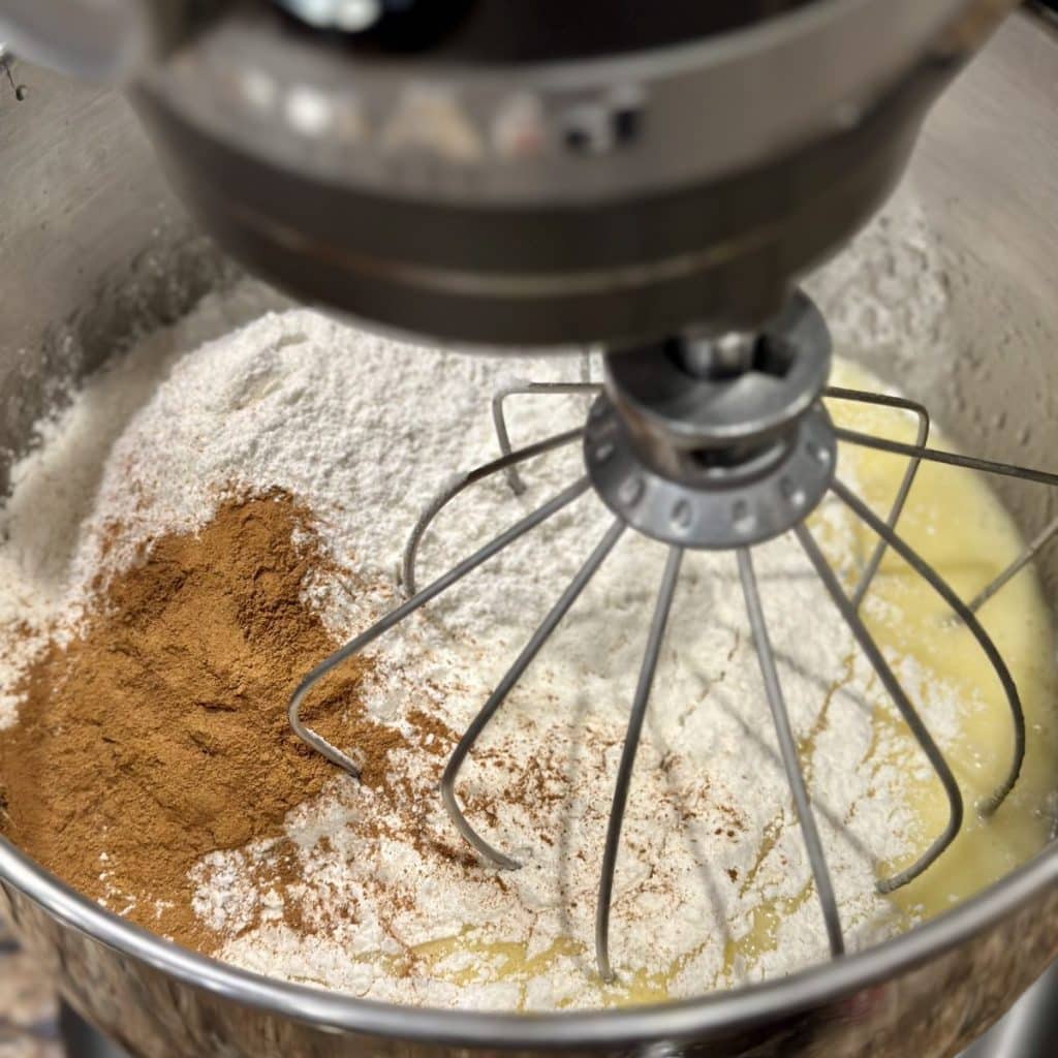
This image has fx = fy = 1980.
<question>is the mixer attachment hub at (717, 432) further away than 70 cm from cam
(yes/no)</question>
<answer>no</answer>
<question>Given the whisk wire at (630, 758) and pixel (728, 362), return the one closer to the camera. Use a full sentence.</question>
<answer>Depth-wise, of the whisk wire at (630, 758) and pixel (728, 362), the nearer is pixel (728, 362).</answer>
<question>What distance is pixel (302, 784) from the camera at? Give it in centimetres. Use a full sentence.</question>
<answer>The distance between the lens and pixel (302, 784) is 46.9 cm.</answer>
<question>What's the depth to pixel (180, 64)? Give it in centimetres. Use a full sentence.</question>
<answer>Measured from the camera, pixel (180, 64) is 26.8 cm away.</answer>
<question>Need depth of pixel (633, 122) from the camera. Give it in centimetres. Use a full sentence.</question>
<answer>Looking through the camera, pixel (633, 122) is about 25.7 cm away.</answer>
